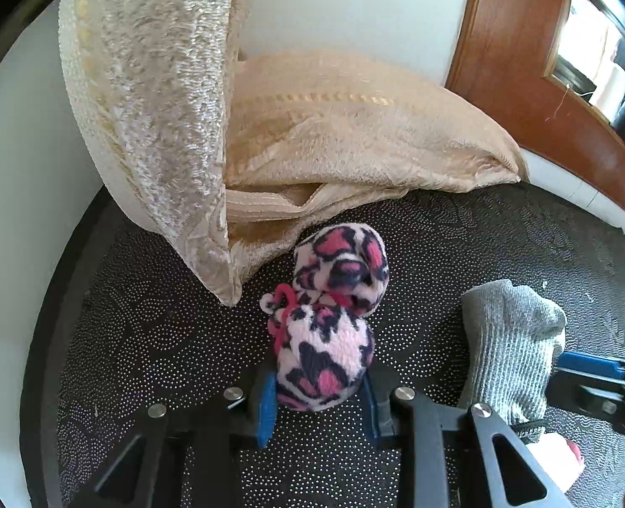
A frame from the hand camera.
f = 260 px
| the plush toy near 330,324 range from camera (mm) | 98 |
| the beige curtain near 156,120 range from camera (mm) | 50 |
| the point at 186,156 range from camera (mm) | 64 |
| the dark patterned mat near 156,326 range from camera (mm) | 141 |
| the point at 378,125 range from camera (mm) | 163 |
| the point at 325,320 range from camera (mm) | 99 |
